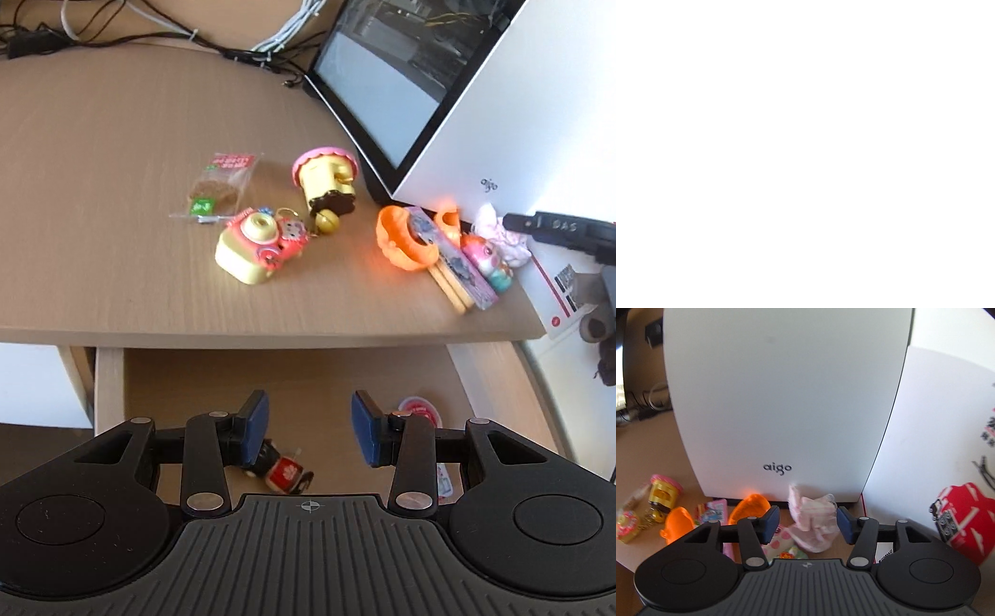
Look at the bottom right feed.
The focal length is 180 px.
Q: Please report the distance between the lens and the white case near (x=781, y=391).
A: About 4.7 inches
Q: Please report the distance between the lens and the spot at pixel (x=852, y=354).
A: About 4.0 inches
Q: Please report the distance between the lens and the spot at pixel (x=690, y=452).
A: About 6.0 inches
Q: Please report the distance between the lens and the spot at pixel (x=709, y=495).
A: About 7.6 inches
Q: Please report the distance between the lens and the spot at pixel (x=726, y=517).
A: About 7.3 inches
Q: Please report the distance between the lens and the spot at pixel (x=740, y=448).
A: About 5.9 inches
